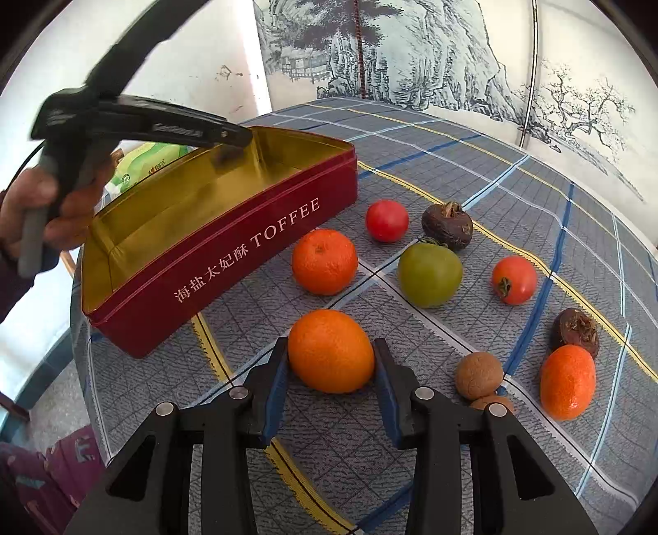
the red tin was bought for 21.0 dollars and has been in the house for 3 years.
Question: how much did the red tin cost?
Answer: the red tin cost 21.0 dollars.

Question: Compute the depth of the red toffee tin at (230, 230) in camera coordinates. [mm]
Answer: 141 mm

Question: Distance of the spot at pixel (340, 443) relative to the woven plaid tablecloth at (452, 173)? [mm]
Answer: 292 mm

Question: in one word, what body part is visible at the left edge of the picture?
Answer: hand

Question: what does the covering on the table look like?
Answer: it's a grey cloth with a plaid pattern of blue, yellow and white lines.

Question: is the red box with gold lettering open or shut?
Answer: it's open, with its gold inside showing.

